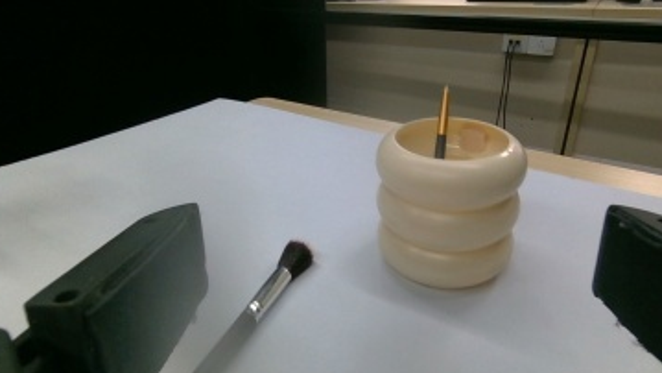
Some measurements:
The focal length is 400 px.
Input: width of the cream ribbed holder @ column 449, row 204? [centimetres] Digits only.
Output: 9
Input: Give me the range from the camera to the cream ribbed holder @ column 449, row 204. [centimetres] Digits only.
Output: 25
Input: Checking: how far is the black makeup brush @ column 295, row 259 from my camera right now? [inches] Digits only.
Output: 12
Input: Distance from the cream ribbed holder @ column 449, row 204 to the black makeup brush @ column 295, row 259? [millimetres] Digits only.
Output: 124
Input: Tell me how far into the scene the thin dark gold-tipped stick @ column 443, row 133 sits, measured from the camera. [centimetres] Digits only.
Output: 30
